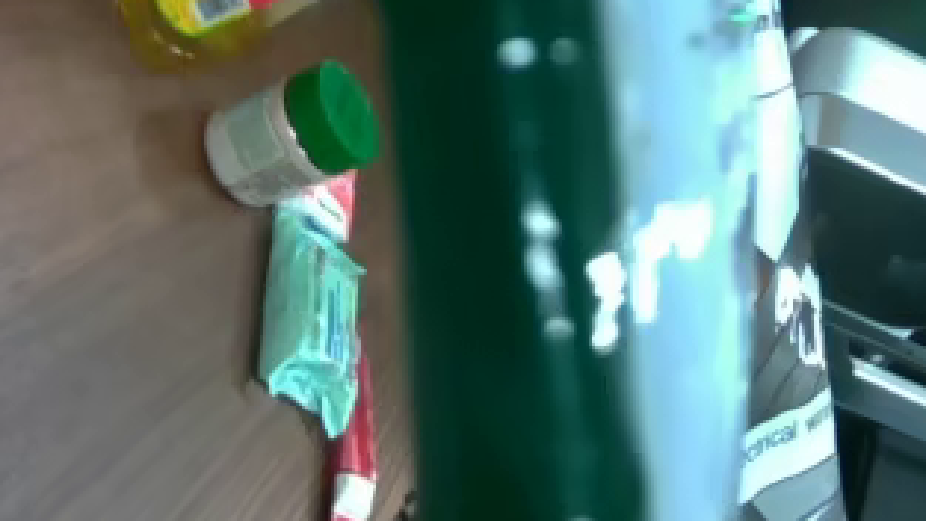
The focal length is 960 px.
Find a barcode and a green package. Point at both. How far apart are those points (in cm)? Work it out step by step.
Barcode: at (220, 1), depth ~ 52.2 cm
Green package: at (312, 297), depth ~ 56.7 cm
Offset across the image ~ 17.2 cm
Depth offset = 56.7 - 52.2 = 4.5 cm
Total distance = sqrt(offset across the image**2 + depth offset**2) = sqrt(17.2**2 + 4.5**2) = 17.8 cm
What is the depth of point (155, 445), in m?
0.432
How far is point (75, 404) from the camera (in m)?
0.398
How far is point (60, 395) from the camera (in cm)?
39.3
